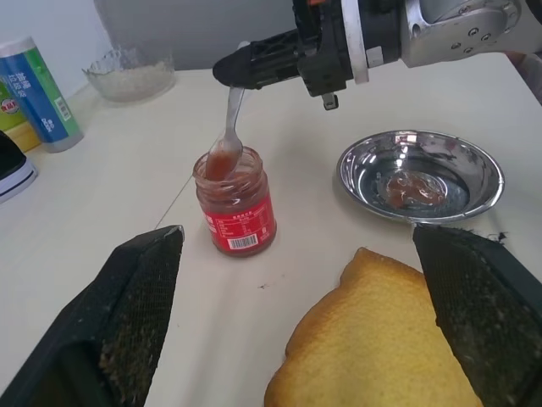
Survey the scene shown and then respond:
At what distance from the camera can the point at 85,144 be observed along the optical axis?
485 mm

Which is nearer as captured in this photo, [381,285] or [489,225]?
[381,285]

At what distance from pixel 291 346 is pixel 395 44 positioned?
195 mm

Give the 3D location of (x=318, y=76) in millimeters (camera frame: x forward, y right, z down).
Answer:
(226, 31, -87)

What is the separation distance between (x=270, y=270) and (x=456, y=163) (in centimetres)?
19.7

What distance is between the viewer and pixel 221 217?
240 millimetres

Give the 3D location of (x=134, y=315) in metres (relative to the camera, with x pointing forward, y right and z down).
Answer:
(0.065, -0.027, 0.022)

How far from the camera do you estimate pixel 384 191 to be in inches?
12.04

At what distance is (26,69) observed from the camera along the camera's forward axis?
0.396m

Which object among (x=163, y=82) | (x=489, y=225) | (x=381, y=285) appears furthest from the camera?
(x=163, y=82)

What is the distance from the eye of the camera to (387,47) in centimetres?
21.1

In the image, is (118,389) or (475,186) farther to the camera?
(475,186)

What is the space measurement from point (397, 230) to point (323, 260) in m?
0.066

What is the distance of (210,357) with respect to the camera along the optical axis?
21.4 centimetres

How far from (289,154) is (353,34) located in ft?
0.583

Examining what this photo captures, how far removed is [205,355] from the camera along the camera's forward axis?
0.708 feet

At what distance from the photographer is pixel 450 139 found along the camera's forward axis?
0.312 metres

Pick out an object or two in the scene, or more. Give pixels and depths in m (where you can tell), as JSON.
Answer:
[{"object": "jar", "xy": [234, 201], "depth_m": 0.234}, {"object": "silvery spoon", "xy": [227, 133]}, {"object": "bread", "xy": [378, 346], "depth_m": 0.185}]
